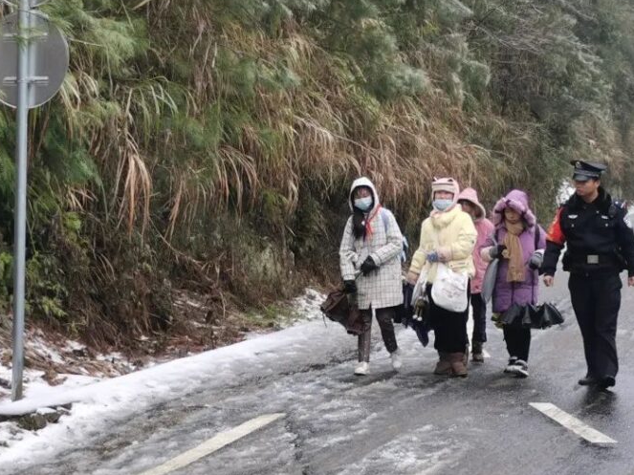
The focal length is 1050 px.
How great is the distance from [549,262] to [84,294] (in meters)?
4.34

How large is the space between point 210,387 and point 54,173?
2.45 meters

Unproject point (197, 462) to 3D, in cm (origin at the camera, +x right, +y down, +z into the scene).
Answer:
(-68, 128, 604)

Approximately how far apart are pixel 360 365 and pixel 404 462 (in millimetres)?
2910

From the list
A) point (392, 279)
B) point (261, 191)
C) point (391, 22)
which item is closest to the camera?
point (392, 279)

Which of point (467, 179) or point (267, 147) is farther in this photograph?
point (467, 179)

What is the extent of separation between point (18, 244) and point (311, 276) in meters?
7.97

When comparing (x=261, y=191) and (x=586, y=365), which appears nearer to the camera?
(x=586, y=365)

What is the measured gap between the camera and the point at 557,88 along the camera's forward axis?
25715 mm

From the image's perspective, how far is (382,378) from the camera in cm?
867

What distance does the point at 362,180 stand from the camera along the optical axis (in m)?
9.11

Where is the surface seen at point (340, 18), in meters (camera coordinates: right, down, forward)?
(0.35, -3.18, 15.27)

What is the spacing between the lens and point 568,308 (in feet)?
44.0

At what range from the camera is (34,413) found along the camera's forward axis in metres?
6.71

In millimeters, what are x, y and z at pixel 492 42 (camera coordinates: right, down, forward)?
(3865, -4288, 23190)

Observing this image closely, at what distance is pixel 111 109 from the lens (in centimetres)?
938

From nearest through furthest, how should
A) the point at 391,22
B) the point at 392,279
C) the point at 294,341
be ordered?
1. the point at 392,279
2. the point at 294,341
3. the point at 391,22

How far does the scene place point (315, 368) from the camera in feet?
30.2

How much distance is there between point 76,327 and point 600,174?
15.8 ft

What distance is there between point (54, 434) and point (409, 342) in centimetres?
480

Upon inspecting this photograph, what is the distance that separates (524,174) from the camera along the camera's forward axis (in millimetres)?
24638

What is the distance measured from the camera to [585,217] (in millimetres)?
8368

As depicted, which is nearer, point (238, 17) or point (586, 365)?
point (586, 365)
